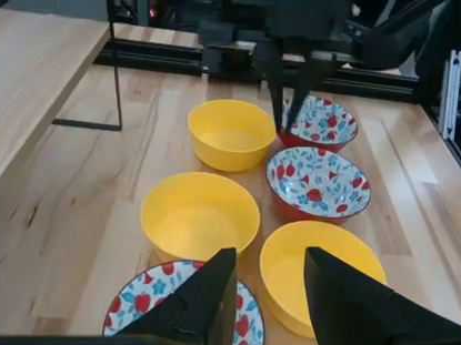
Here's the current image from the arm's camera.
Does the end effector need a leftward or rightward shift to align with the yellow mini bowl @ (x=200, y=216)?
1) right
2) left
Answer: 2
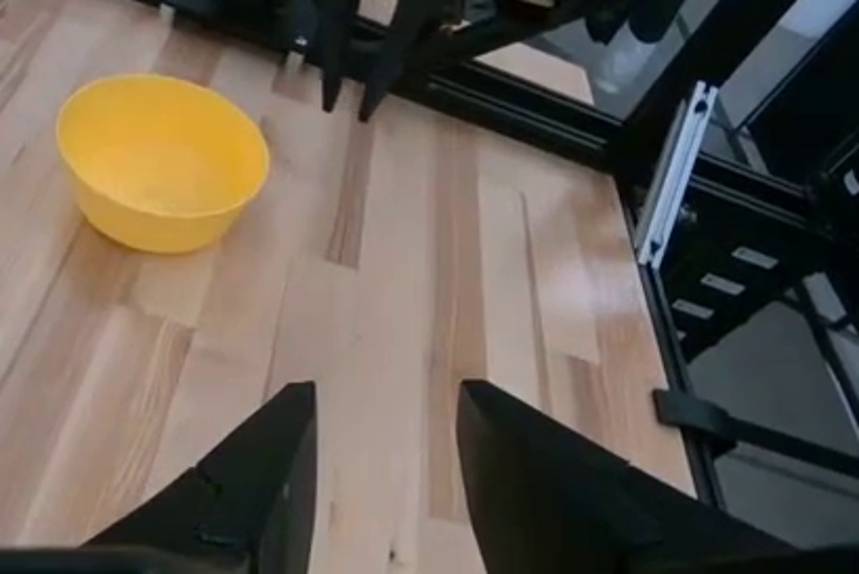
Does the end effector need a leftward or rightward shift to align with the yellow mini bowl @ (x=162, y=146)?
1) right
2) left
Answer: 2
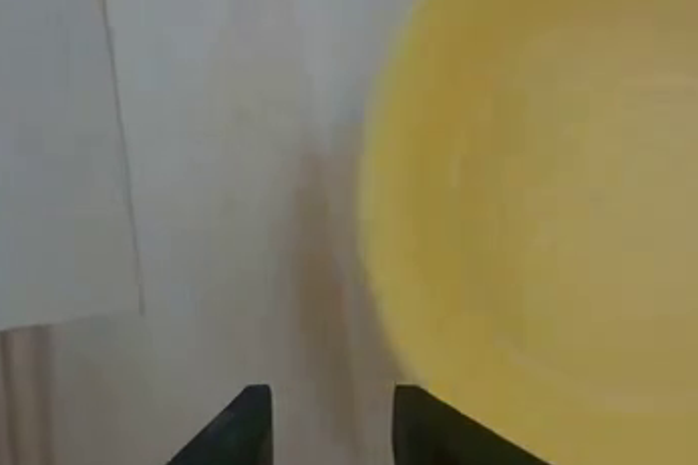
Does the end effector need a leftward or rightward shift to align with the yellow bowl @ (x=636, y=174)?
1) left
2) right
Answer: 2
